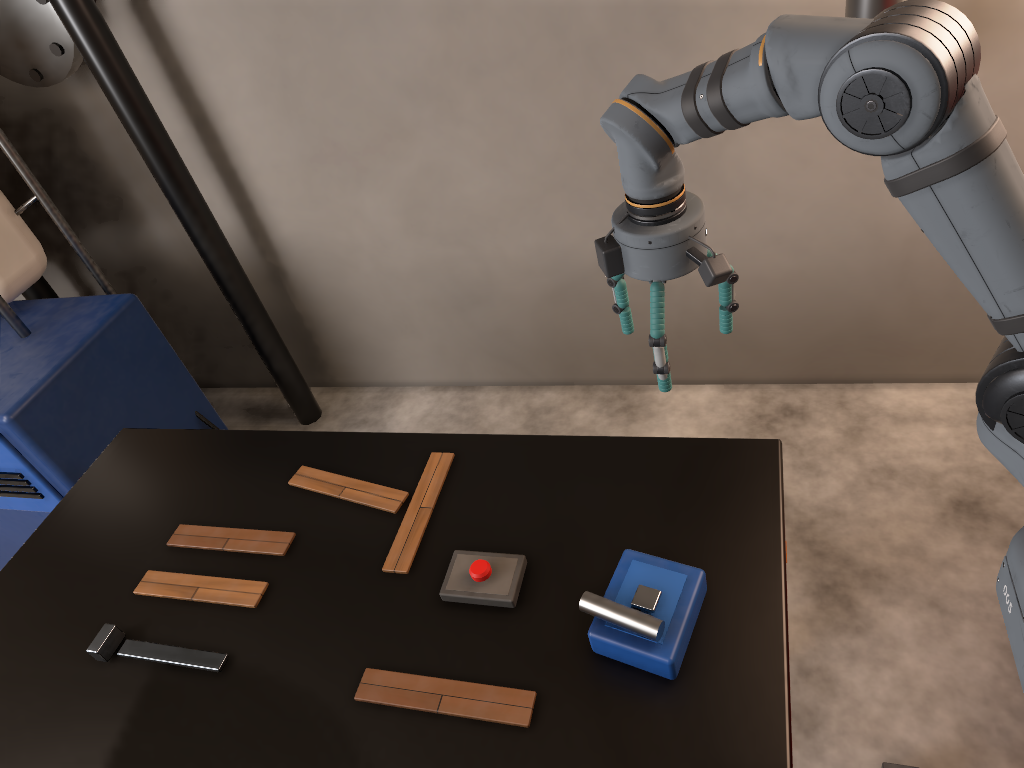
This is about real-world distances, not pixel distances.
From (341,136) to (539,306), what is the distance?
32.00 inches

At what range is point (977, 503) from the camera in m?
1.90

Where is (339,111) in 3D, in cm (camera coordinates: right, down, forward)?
(-50.3, -79.4, 209.4)

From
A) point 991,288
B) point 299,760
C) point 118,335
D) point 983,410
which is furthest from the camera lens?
point 118,335

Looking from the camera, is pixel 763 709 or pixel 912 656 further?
pixel 912 656

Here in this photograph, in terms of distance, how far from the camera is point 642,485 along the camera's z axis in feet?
4.21

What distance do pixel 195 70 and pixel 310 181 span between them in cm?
43.7

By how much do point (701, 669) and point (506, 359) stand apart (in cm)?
169.7

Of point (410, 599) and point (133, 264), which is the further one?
point (133, 264)

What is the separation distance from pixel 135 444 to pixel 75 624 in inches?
19.66

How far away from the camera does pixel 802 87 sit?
1.838 ft

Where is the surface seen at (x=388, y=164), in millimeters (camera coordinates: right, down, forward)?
(-374, -665, 2175)

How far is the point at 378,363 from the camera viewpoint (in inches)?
109.92

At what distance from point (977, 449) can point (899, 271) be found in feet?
1.80

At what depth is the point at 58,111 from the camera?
2337 millimetres

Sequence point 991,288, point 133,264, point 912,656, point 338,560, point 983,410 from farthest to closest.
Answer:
point 133,264 > point 912,656 > point 338,560 > point 983,410 > point 991,288

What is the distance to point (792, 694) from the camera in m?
1.65

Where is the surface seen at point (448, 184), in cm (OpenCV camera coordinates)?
(-19.2, -60.3, 217.2)

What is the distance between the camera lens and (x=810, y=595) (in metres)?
1.82

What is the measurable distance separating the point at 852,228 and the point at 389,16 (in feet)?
4.47

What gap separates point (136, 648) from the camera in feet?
4.12

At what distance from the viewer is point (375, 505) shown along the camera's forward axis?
4.548 ft

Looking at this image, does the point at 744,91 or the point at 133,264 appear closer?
the point at 744,91
